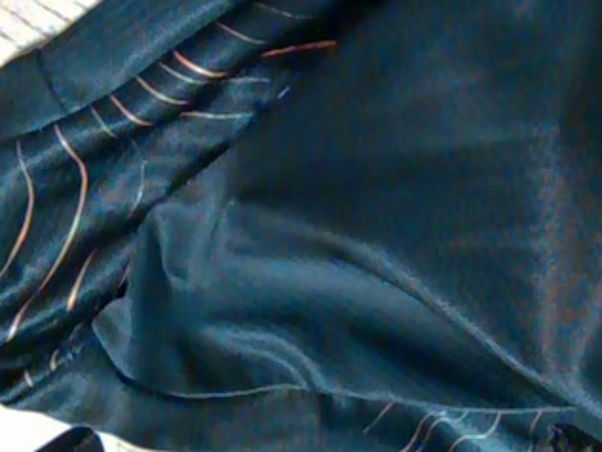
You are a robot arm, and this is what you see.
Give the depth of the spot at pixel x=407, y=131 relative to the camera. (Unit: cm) 13.2
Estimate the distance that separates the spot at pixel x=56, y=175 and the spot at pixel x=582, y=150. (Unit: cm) 11.6
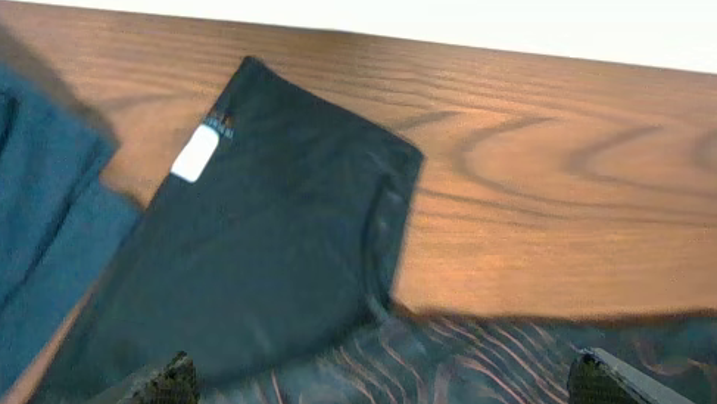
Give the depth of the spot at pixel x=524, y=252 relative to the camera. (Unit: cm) 35.9
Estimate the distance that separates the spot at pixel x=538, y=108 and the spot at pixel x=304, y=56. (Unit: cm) 19.6
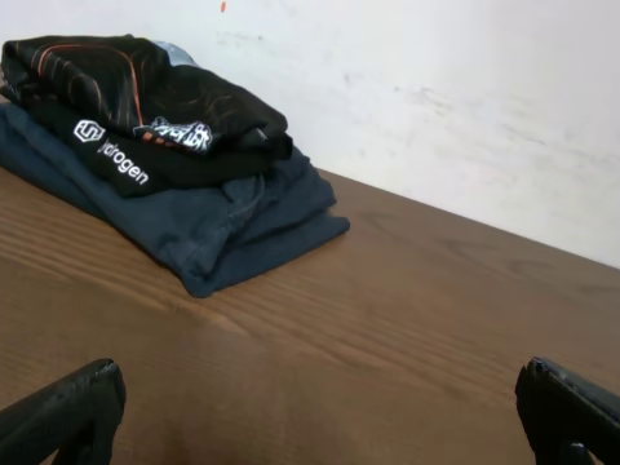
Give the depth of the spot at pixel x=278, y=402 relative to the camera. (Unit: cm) 27.7
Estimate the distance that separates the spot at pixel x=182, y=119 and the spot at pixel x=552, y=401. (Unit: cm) 34.1
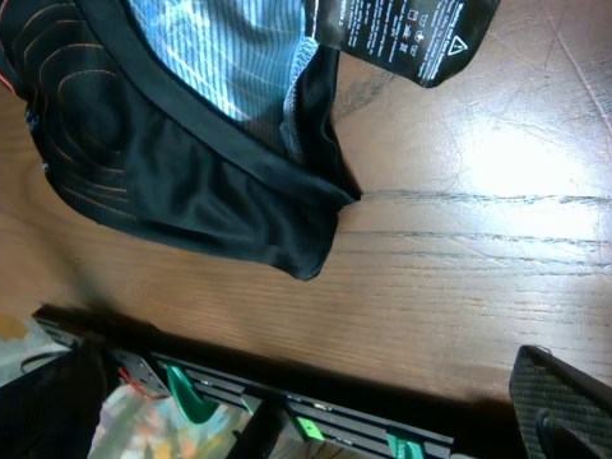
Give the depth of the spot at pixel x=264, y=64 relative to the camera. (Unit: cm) 14.9
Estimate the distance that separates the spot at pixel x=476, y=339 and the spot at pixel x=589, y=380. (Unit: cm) 13.4
